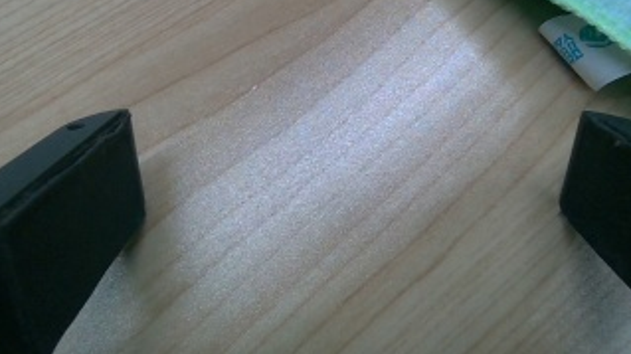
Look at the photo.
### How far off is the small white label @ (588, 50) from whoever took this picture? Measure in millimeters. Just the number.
107

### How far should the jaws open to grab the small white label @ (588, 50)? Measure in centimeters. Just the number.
1.1

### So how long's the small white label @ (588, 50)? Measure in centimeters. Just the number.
2.3

